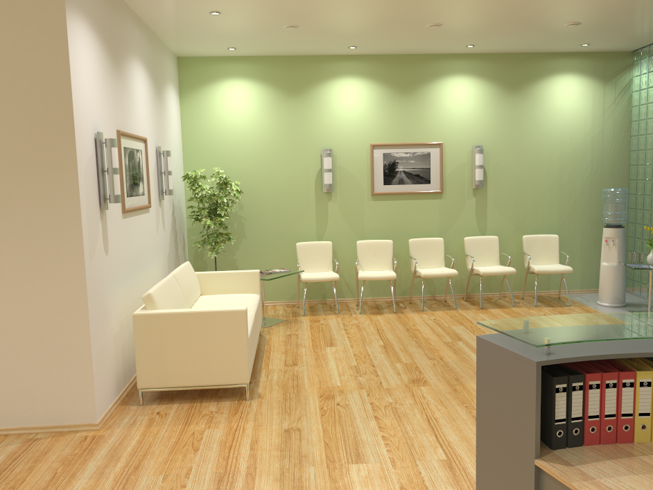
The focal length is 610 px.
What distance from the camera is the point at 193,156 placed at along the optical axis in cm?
824

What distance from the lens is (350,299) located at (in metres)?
8.56

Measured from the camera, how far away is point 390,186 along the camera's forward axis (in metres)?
8.43

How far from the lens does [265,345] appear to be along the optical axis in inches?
255

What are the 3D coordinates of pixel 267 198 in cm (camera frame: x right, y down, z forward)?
(-80, -63, 835)

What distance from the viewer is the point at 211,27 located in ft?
21.6

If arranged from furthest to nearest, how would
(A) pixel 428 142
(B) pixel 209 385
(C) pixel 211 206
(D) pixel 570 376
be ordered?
(A) pixel 428 142, (C) pixel 211 206, (B) pixel 209 385, (D) pixel 570 376

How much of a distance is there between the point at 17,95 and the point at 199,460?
8.75ft

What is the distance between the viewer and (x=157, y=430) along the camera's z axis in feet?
14.2

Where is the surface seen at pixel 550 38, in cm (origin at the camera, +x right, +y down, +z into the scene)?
(272, -251, 748)

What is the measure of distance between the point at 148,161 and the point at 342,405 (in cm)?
323

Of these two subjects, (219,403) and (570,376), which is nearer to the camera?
(570,376)

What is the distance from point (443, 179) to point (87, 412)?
5666mm

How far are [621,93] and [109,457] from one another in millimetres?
7890

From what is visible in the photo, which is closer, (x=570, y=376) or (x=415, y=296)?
(x=570, y=376)

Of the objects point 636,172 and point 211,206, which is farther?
point 636,172

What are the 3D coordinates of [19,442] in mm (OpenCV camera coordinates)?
(-2093, 1349, 4210)

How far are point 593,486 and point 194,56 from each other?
7376 millimetres

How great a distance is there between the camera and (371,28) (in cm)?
679

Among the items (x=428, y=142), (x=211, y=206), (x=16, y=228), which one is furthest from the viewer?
(x=428, y=142)

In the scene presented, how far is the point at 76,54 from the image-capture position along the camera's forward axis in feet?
14.0

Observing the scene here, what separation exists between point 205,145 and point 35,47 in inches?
164

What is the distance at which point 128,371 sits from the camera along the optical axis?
5.24 metres
